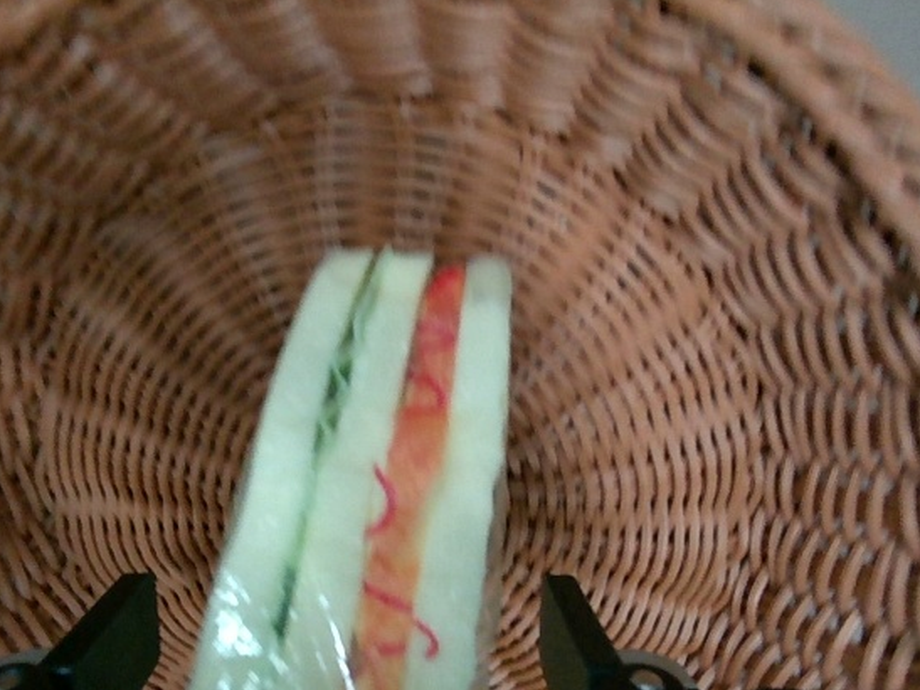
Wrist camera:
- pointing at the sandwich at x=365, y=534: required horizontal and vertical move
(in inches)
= 0.2 to the right, then 1.1 up
